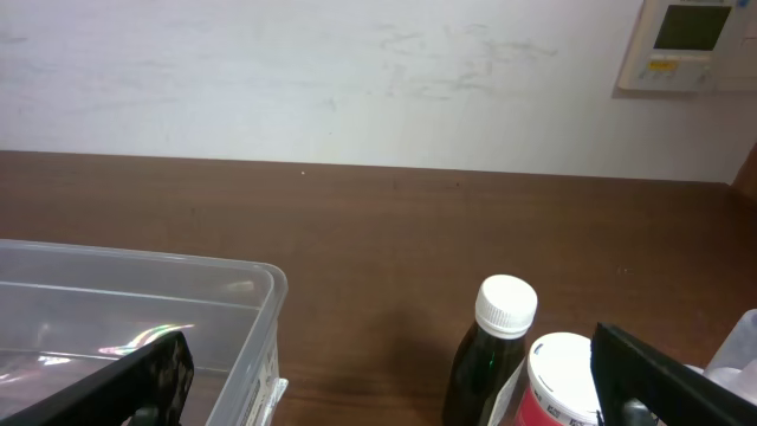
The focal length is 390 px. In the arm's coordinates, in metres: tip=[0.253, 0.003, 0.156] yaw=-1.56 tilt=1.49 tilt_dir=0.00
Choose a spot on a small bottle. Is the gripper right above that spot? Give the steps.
Small bottle: pixel (487, 365)
Going straight down, the gripper lands: below the image
Offset right in the image ≈ 0.065 m
Offset up in the image ≈ 0.075 m
Image right, in the arm's axes = (cos(yaw), sin(yaw)) = (cos(-1.56), sin(-1.56)) = (0.011, -1.000)
Image up, in the arm's axes = (-sin(yaw), cos(yaw)) = (1.000, 0.011)
Move = offset right × image right + offset up × image up = 0.065 × (0.011, -1.000) + 0.075 × (1.000, 0.011) = (0.076, -0.064) m
Target = tip + move = (0.253, 0.003) + (0.076, -0.064) = (0.329, -0.061) m
Length of the move = √(0.076² + (-0.064)²) = 0.099 m
Lined up (within 0.02 m)? 0.099 ≥ 0.02, so no
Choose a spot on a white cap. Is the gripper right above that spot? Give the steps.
White cap: pixel (505, 302)
Going straight down, the gripper lands: below the image
Offset right in the image ≈ 0.068 m
Offset up in the image ≈ 0.081 m
Image right, in the arm's axes = (cos(yaw), sin(yaw)) = (cos(-1.56), sin(-1.56)) = (0.011, -1.000)
Image up, in the arm's axes = (-sin(yaw), cos(yaw)) = (1.000, 0.011)
Move = offset right × image right + offset up × image up = 0.068 × (0.011, -1.000) + 0.081 × (1.000, 0.011) = (0.082, -0.067) m
Target = tip + move = (0.253, 0.003) + (0.082, -0.067) = (0.335, -0.064) m
Length of the move = √(0.082² + (-0.067)²) = 0.106 m
Lined up (within 0.02 m)? 0.106 ≥ 0.02, so no
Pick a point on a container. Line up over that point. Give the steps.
Container: pixel (92, 299)
Going straight down, the gripper lands: below the image
Offset right in the image ≈ -0.182 m
Offset up in the image ≈ 0.123 m
Image right, in the arm's axes = (cos(yaw), sin(yaw)) = (cos(-1.56), sin(-1.56)) = (0.011, -1.000)
Image up, in the arm's axes = (-sin(yaw), cos(yaw)) = (1.000, 0.011)
Move = offset right × image right + offset up × image up = -0.182 × (0.011, -1.000) + 0.123 × (1.000, 0.011) = (0.121, 0.183) m
Target = tip + move = (0.253, 0.003) + (0.121, 0.183) = (0.374, 0.186) m
Length of the move = √(0.121² + 0.183²) = 0.219 m
Lined up already (within 0.02 m)? 0.219 ≥ 0.02, so no
